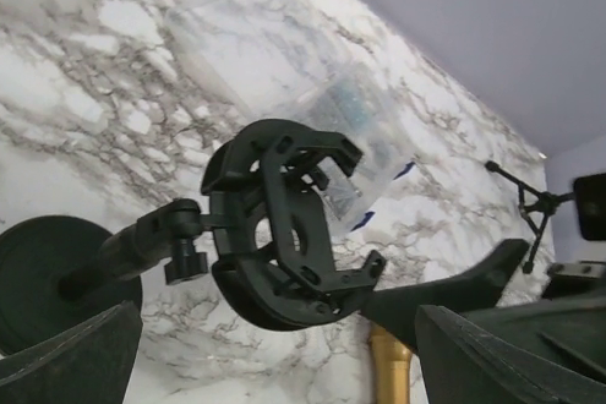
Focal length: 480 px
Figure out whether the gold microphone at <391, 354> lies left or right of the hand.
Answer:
right
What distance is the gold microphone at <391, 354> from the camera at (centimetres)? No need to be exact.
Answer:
50
